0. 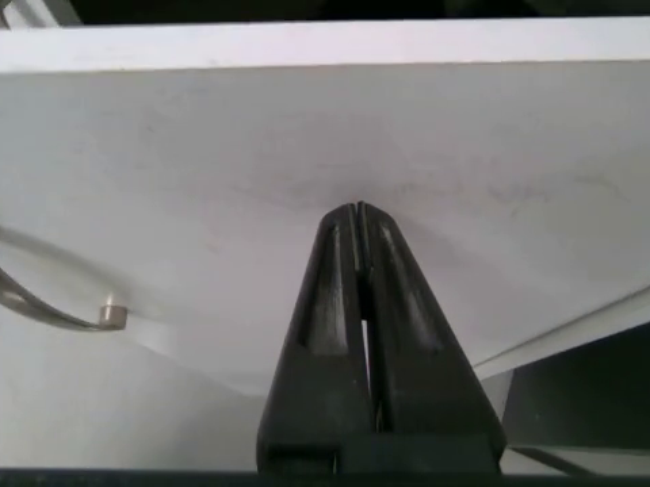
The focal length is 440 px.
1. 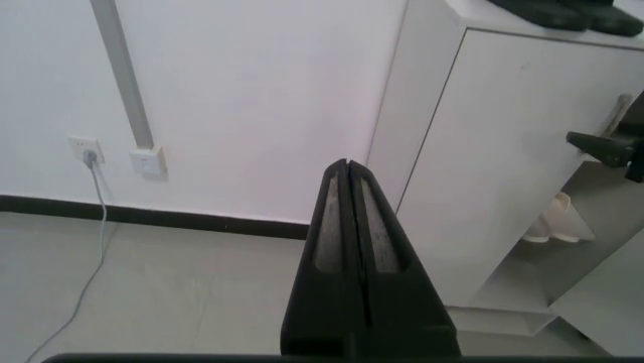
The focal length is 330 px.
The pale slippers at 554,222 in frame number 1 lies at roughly 70.3 cm from the camera.
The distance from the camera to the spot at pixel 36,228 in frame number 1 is 93.7 cm.
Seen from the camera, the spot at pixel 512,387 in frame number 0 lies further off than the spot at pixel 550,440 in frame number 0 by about 22.6 cm.
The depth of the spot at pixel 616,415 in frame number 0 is 50.1 cm.
